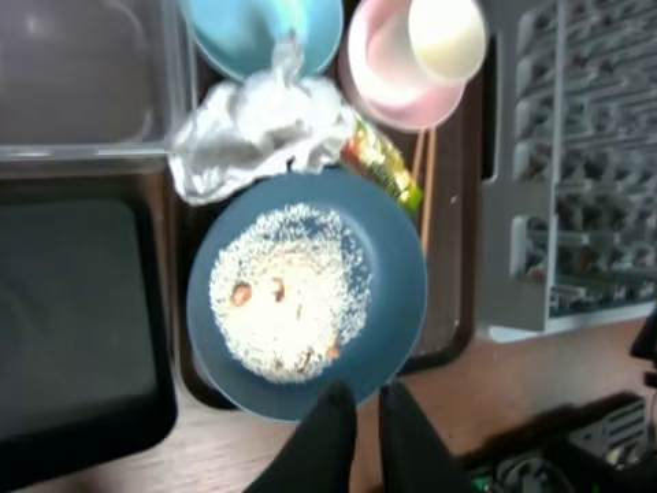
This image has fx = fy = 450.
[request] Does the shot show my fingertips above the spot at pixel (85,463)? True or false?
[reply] True.
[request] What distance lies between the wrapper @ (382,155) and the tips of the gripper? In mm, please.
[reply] I estimate 334mm.
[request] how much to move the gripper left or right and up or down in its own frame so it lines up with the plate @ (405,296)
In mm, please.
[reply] Shift 38mm right and 149mm down.
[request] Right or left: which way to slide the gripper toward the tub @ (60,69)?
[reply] I'd say left.
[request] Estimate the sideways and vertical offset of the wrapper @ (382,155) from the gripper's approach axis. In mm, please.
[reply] Shift 16mm right and 31mm down.
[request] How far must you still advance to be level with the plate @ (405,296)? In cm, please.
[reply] Estimated 27.8cm.
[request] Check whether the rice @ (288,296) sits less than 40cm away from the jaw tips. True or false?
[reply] true
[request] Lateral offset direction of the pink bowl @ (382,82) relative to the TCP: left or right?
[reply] Looks like right.
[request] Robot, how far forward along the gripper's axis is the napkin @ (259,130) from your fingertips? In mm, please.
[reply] 251mm.
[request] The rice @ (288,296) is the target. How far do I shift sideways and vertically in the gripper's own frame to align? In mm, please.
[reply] Go 66mm left and 135mm down.
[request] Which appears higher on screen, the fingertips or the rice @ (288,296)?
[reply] In the photo, the rice @ (288,296) appears higher than the fingertips.
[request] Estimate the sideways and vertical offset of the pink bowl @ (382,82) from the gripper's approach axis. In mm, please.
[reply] Move the gripper 15mm right and 32mm up.
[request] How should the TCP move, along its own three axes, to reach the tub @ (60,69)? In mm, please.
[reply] Move 203mm left, 50mm up and 245mm forward.
